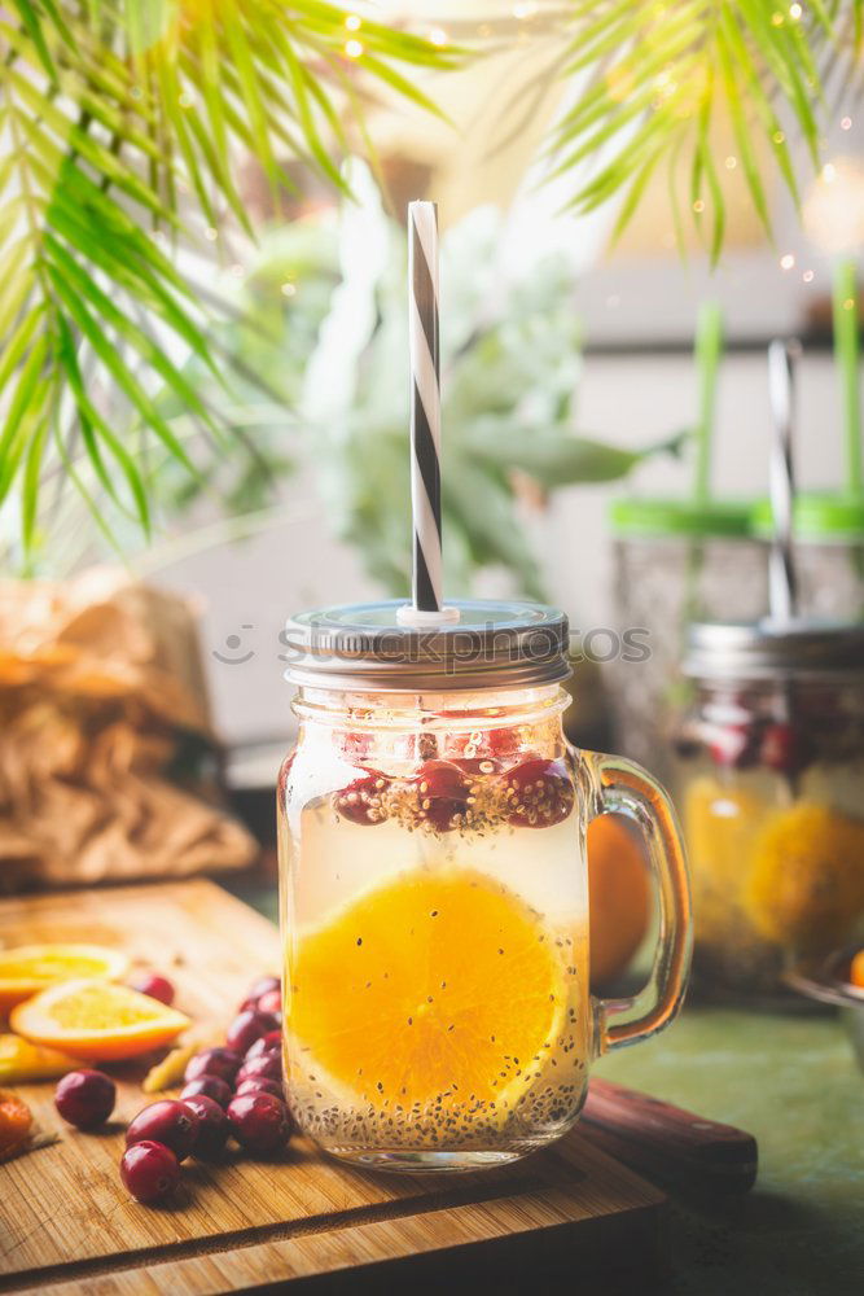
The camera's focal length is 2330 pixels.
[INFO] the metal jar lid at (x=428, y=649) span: 6.8 cm.
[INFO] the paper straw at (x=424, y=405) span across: 0.7 cm.
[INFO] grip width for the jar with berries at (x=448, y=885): 10.0 cm.
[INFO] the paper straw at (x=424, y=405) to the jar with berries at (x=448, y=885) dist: 11.9 cm.
